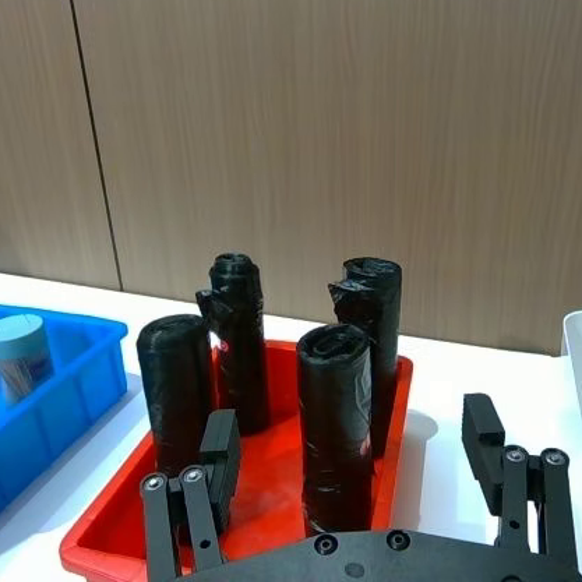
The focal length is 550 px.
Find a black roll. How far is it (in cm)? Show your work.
Pixel: (332, 352)
Edge pixels: (302, 430), (369, 428)
Size in pixels = √((369 − 302)² + (430 − 428)²) = 67 px
Actual size ≈ 4.1 cm
Depth = focal length × actual size ÷ size in pixels = 550 × 4.1 ÷ 67 = 33.7 cm
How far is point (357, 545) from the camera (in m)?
0.107
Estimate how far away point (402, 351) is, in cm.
62.5
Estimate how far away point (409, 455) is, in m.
0.468
